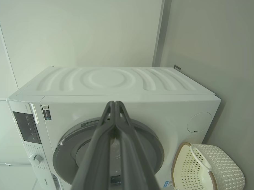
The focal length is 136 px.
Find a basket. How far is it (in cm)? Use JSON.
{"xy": [225, 159], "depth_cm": 43.1}
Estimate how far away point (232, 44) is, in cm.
44.8
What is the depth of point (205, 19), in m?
0.562
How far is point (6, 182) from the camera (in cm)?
115.1
